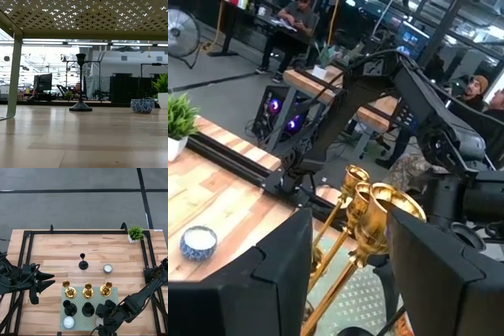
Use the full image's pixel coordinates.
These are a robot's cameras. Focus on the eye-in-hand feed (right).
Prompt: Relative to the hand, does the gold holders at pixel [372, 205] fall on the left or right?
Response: right

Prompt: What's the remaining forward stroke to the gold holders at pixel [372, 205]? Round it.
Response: 4 centimeters

